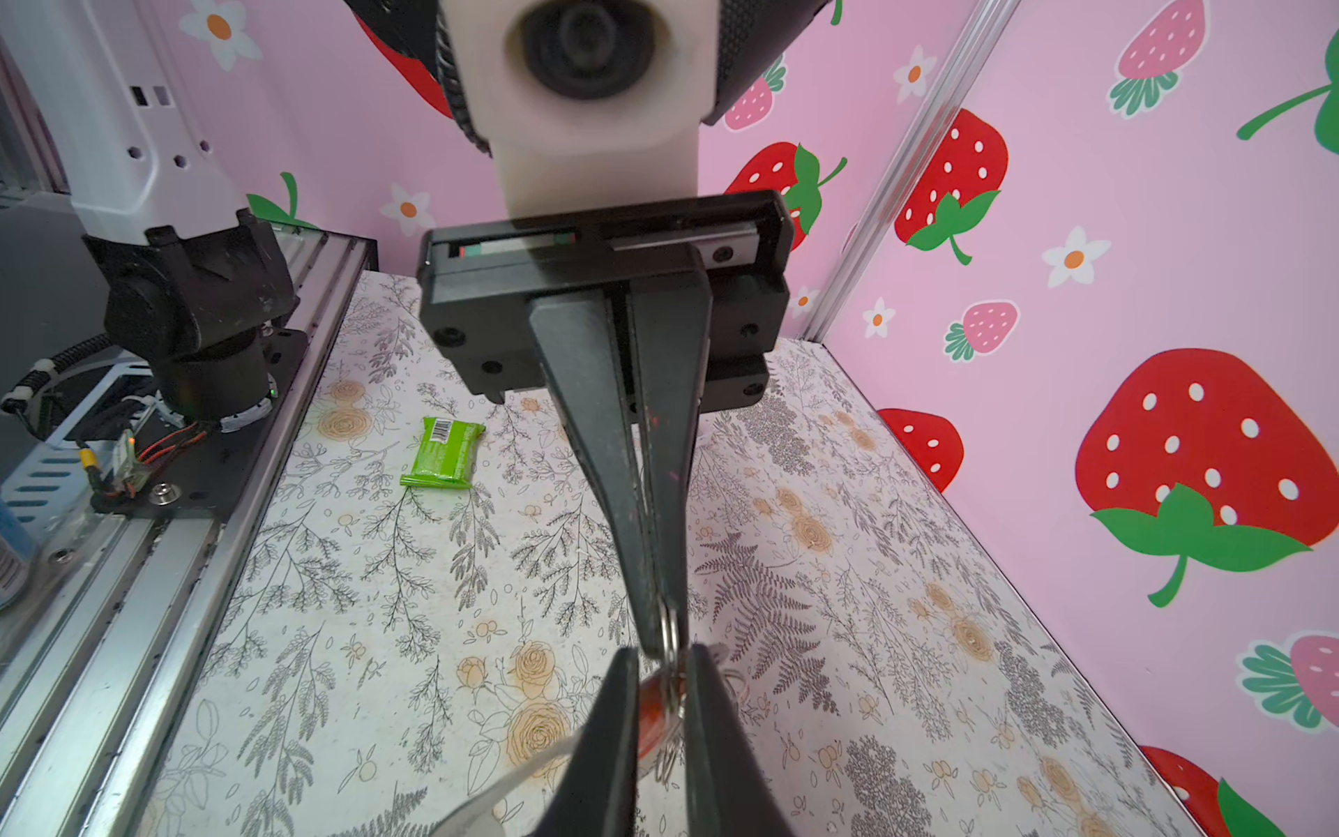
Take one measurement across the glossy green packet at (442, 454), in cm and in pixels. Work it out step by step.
True span ≈ 6.2 cm
Opposite edges: (434, 487), (451, 420)
Apparent span = √((451 − 434)² + (487 − 420)²) = 69 px
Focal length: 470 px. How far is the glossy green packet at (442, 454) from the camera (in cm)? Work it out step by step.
Distance from the camera = focal length × true span ÷ apparent span = 470 × 6.2 ÷ 69 = 42.2 cm
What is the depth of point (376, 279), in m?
0.57
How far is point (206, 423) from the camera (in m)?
0.35
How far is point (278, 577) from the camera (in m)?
0.31
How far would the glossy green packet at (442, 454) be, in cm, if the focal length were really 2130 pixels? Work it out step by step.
Distance from the camera = focal length × true span ÷ apparent span = 2130 × 6.2 ÷ 69 = 191.4 cm
